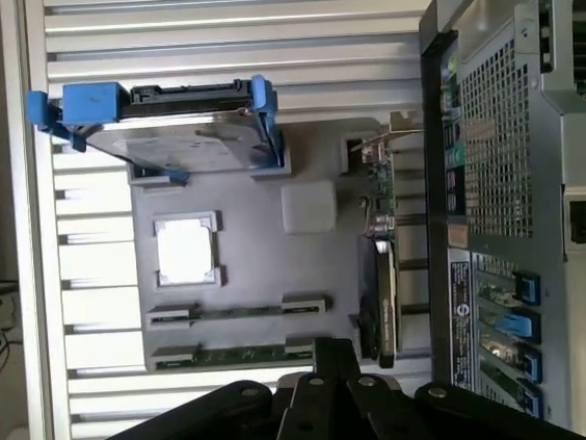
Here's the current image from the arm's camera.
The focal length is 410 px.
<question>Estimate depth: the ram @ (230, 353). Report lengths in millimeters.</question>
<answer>344 millimeters.</answer>
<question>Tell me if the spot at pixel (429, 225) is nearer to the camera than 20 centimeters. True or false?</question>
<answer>False.</answer>
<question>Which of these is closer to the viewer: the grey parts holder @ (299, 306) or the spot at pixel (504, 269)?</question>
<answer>The spot at pixel (504, 269).</answer>
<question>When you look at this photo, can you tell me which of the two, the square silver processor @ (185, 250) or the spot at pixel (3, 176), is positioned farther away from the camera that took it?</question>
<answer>The spot at pixel (3, 176).</answer>
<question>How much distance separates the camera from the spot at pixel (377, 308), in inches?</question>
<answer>11.0 inches.</answer>
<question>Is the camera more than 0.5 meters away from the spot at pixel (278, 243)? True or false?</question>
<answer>False.</answer>
